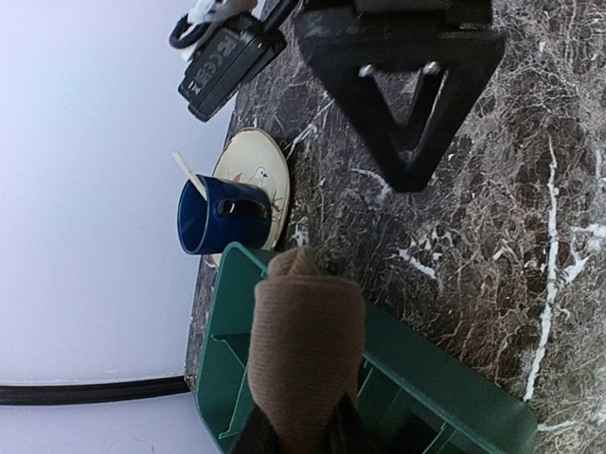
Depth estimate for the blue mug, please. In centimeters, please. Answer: The blue mug sits about 32.3 centimetres away.
